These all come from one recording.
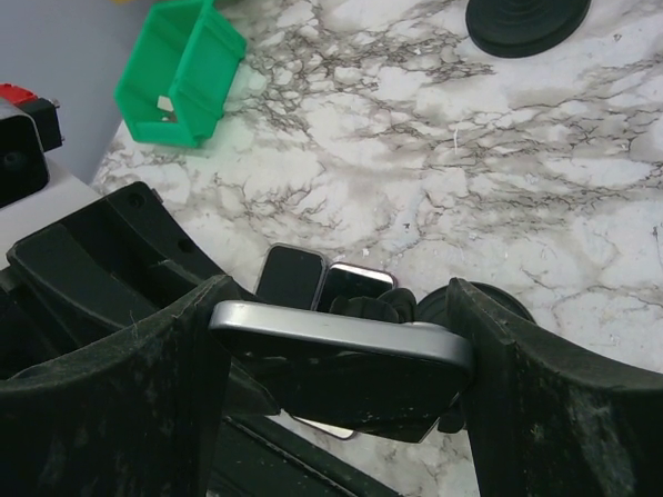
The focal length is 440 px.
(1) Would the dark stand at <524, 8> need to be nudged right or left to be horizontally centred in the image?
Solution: Left
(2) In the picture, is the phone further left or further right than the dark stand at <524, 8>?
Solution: Left
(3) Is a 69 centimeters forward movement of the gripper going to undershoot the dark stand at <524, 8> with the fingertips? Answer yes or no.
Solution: No
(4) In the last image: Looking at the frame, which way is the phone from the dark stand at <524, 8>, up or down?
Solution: Down
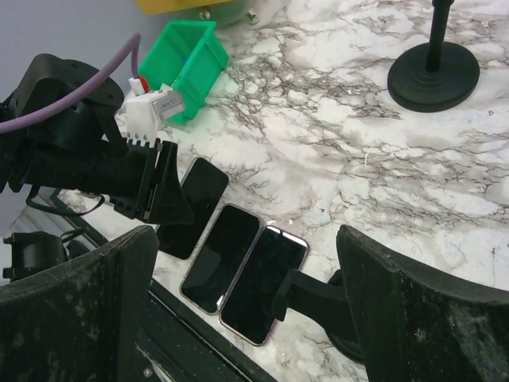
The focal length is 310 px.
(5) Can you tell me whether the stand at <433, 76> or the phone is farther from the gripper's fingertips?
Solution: The stand
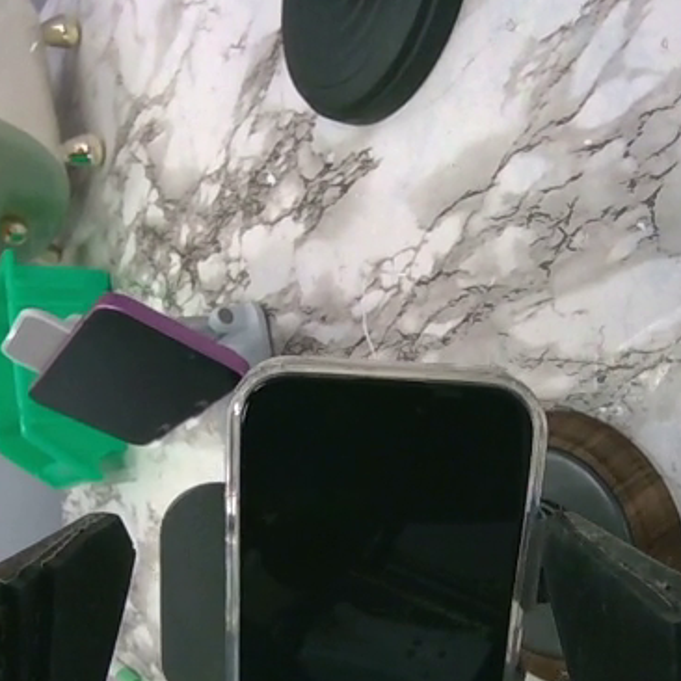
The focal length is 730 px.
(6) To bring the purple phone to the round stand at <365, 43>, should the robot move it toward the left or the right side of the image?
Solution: Right
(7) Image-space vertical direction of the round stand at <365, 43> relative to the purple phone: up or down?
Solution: Up
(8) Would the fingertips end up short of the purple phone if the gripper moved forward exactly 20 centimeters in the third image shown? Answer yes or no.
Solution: No
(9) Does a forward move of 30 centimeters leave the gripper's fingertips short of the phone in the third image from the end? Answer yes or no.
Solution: No
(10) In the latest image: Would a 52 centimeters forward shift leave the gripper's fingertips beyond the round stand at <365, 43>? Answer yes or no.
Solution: Yes
